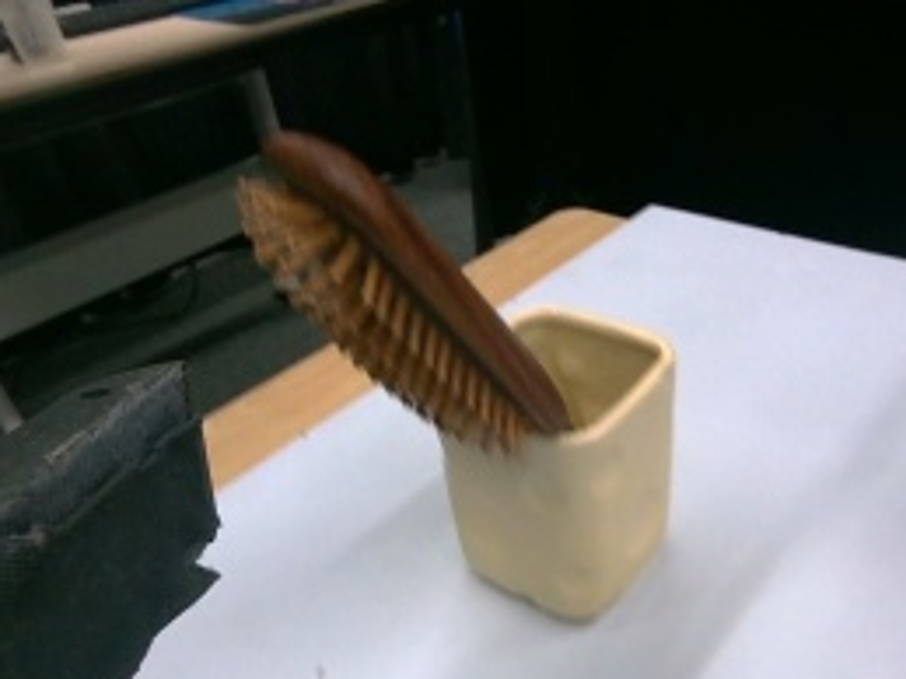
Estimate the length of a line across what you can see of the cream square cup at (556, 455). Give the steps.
Physical span: about 13.5 cm
Endpoints: (548, 613), (565, 309)
Span in the image = sqrt((565 - 548)^2 + (613 - 309)^2) = 304 px
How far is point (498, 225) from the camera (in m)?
1.576
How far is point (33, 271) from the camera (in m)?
1.488
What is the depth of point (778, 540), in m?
0.372
